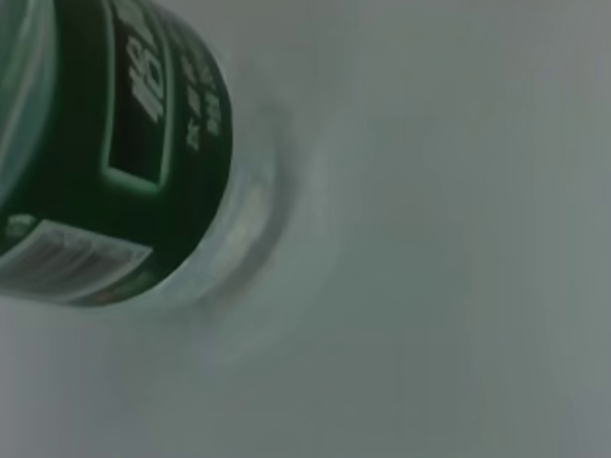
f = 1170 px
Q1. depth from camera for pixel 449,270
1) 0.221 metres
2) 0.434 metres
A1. 1

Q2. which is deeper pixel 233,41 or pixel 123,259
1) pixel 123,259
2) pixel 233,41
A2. 2

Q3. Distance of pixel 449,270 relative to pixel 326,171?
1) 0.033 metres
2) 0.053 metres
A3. 1

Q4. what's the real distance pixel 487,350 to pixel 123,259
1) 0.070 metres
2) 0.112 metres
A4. 1

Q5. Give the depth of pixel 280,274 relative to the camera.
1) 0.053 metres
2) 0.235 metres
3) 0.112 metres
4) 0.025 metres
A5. 2

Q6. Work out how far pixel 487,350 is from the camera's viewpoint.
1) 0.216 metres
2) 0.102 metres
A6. 1

